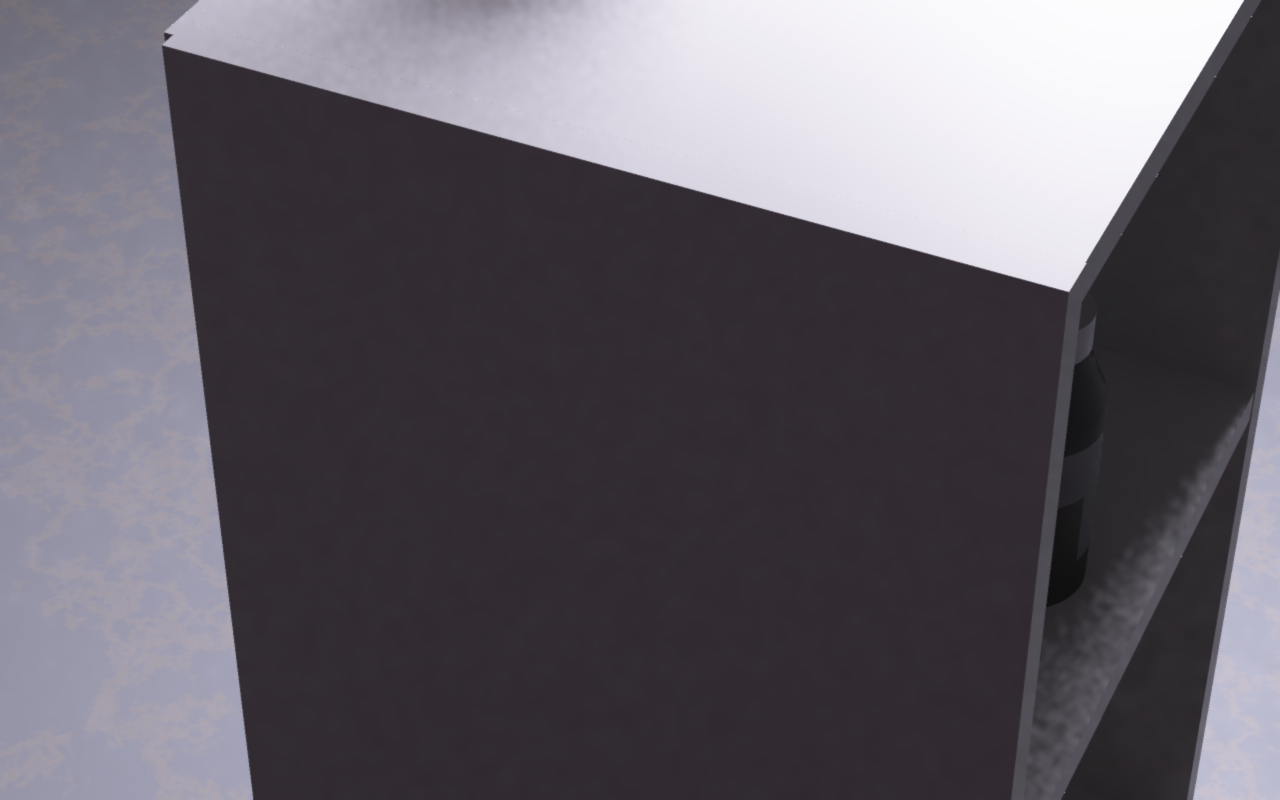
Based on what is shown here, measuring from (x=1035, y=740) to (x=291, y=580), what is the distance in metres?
0.230

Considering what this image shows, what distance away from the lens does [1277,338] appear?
1772mm

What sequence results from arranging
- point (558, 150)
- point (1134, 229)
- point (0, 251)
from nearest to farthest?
1. point (558, 150)
2. point (1134, 229)
3. point (0, 251)

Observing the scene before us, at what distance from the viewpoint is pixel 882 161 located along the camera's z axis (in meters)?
0.746

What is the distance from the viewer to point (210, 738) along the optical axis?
151.4 cm

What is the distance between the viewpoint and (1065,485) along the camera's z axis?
2.967ft

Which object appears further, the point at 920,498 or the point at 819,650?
the point at 819,650

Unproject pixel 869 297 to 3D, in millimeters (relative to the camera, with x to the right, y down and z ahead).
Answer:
(57, -25, 730)

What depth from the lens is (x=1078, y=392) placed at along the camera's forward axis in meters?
0.888

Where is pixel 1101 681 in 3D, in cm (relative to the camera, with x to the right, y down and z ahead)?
(14.2, 8.7, 91.0)

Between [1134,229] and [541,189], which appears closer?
[541,189]

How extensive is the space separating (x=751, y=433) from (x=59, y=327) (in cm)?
107.7

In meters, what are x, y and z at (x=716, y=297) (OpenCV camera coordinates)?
(0.020, -0.026, 0.753)

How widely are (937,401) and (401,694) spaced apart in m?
0.238

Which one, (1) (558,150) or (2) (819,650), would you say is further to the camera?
(2) (819,650)

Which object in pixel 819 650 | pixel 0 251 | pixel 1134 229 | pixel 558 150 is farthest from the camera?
pixel 0 251

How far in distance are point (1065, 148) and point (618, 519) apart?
164 millimetres

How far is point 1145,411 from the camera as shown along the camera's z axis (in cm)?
101.2

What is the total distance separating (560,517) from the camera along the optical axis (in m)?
0.826

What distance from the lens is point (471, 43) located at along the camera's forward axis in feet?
2.588

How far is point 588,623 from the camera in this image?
847mm

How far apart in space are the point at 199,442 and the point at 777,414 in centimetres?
97.5
